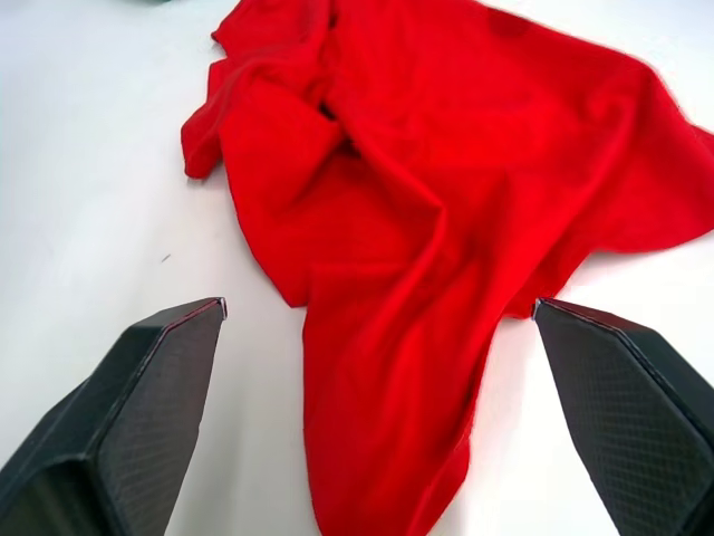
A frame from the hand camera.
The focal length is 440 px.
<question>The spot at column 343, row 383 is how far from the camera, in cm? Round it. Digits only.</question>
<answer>17</answer>
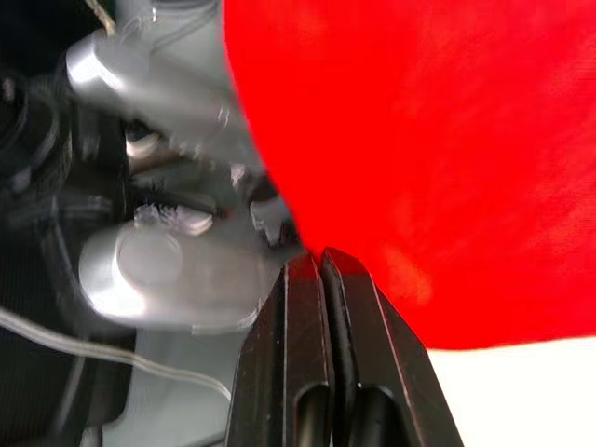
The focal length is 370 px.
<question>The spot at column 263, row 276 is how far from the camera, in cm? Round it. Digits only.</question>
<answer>40</answer>
